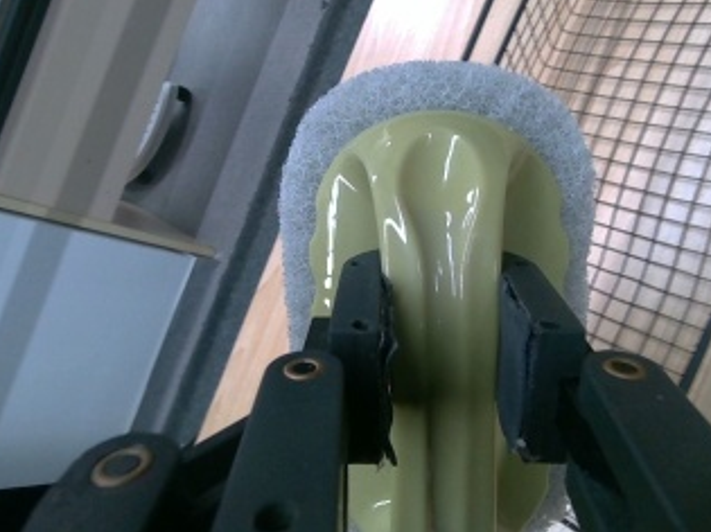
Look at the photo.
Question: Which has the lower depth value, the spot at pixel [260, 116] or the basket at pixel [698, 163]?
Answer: The basket at pixel [698, 163]

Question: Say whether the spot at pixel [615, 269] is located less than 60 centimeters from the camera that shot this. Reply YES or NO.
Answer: YES

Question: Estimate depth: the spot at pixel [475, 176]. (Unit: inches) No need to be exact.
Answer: Approx. 3 inches

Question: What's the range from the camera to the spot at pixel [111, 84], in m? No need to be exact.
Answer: Approx. 1.20 meters

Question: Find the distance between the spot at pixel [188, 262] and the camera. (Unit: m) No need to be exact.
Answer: Approx. 1.43 meters

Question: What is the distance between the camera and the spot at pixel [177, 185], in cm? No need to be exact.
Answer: Approx. 172 centimeters

